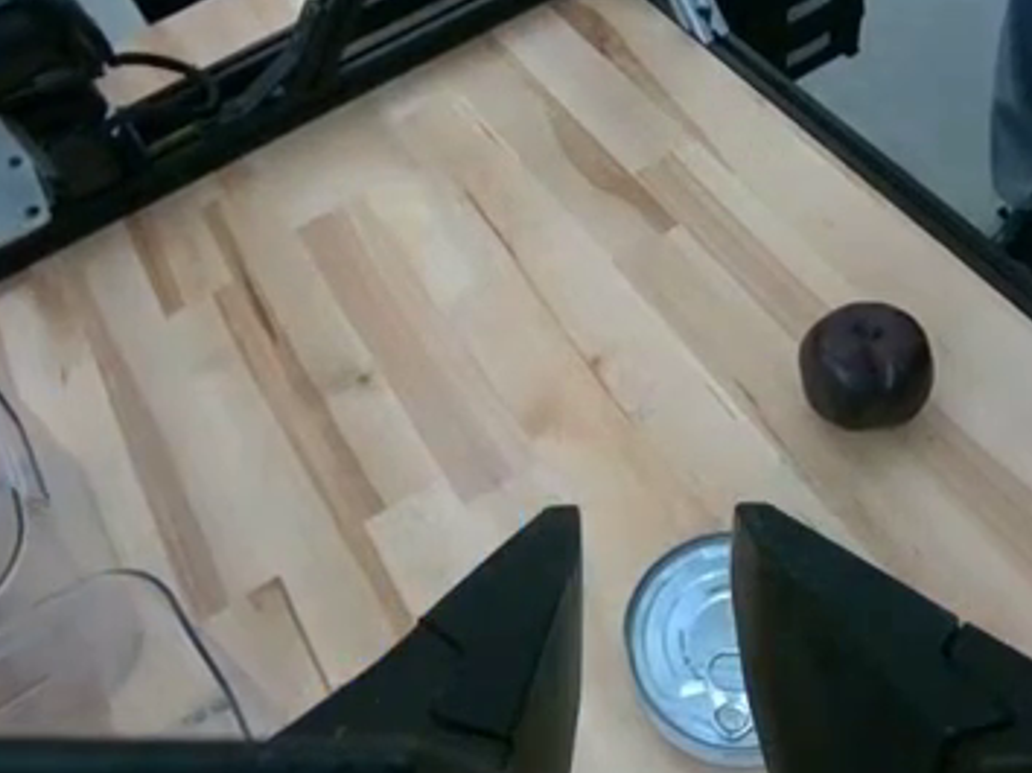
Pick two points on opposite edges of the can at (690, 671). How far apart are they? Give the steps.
Actual size: about 7.9 cm
Opposite edges: (672, 549), (703, 759)
Size in pixels = sqrt((703 - 672)^2 + (759 - 549)^2) = 212 px
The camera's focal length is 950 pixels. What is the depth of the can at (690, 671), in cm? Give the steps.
Depth = focal length * actual size / size in pixels = 950 * 7.9 / 212 = 35.4 cm
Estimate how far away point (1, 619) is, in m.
0.440
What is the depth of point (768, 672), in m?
0.092
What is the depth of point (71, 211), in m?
0.565
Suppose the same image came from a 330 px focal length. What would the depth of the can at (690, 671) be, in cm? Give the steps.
Depth = focal length * actual size / size in pixels = 330 * 7.9 / 212 = 12.3 cm
